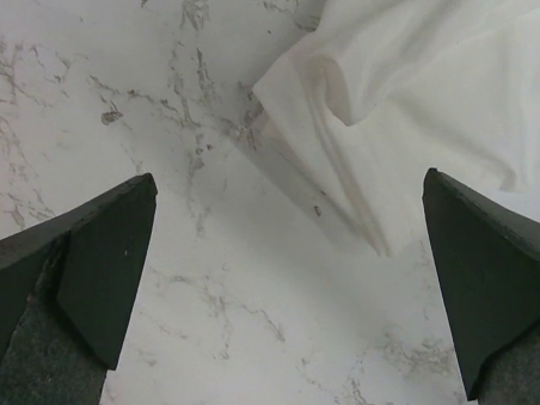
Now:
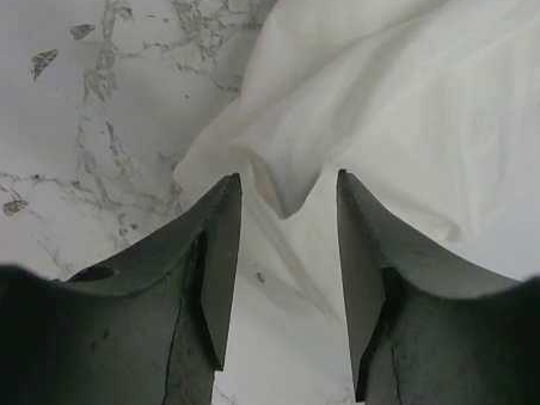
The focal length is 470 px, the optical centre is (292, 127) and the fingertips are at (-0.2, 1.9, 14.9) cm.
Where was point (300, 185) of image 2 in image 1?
[368, 97]
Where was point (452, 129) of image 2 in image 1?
[514, 78]
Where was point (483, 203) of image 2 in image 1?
[539, 155]
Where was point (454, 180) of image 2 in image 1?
[513, 127]
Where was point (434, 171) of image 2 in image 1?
[493, 115]
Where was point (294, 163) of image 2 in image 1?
[364, 77]
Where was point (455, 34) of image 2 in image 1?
out of view
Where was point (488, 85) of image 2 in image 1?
out of view
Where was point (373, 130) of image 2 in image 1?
[437, 67]
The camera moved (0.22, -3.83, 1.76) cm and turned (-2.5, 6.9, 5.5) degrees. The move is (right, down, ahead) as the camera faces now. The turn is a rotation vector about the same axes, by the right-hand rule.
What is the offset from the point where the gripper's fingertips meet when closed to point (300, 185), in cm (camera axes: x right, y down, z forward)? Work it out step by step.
In image 1: (368, 97)
Lens distortion: small
Corrected for the turn = (368, 97) rotated by (2.5, -6.9, -5.5) degrees = (307, 72)
Parallax in y = 72 − 185 = -113 px
Pixels from centre = 72 − 127 = -55 px
Depth = (focal length × move down − pixels from centre × move ahead) ÷ parallax = (470 × (-3.83) − (-55) × 1.76) ÷ (-113) = (-1800.1 − (-96.8)) ÷ (-113) = -1703.3 ÷ (-113) = 15.1 cm
Right of the camera = (x − centre x) × depth ÷ focal length = (300 − 292) × 15.1 ÷ 470 = 0.3 cm
Down from the camera = (y − centre y) × depth ÷ focal length = (185 − 127) × 15.1 ÷ 470 = 1.9 cm
From the fingertips = (right, down, depth) − fingertips = (0.3, 1.9, 15.1) − (-0.2, 1.9, 14.9) = (0.5, 0.0, 0.2) cm
Between the fingers? yes
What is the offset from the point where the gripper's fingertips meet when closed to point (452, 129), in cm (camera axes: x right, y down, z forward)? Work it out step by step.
In image 1: (514, 78)
Lens distortion: small
Corrected for the turn = (514, 78) rotated by (2.5, -6.9, -5.5) degrees = (443, 42)
Parallax in y = 42 − 129 = -87 px
Pixels from centre = 42 − 127 = -85 px
Depth = (focal length × move down − pixels from centre × move ahead) ÷ parallax = (470 × (-3.83) − (-85) × 1.76) ÷ (-87) = (-1800.1 − (-149.6)) ÷ (-87) = -1650.5 ÷ (-87) = 19.0 cm
Right of the camera = (x − centre x) × depth ÷ focal length = (452 − 292) × 19.0 ÷ 470 = 6.5 cm
Down from the camera = (y − centre y) × depth ÷ focal length = (129 − 127) × 19.0 ÷ 470 = 0.1 cm
From the fingertips = (right, down, depth) − fingertips = (6.5, 0.1, 19.0) − (-0.2, 1.9, 14.9) = (6.7, -1.8, 4.1) cm
Between the fingers? no
